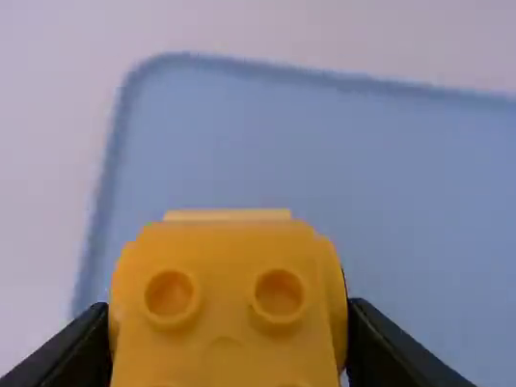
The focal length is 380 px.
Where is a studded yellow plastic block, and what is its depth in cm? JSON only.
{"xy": [227, 307], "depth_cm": 6.9}
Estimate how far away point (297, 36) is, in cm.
24.9
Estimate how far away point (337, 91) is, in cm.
23.1
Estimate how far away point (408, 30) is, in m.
0.259
